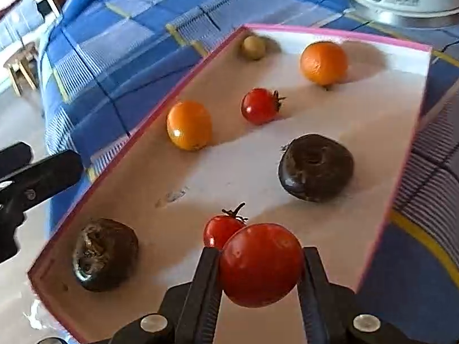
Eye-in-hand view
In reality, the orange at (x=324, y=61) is 3.8 cm wide.
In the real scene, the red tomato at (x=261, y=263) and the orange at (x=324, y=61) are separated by 20.1 cm, point to point.
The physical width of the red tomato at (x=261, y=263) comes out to 2.7 cm.
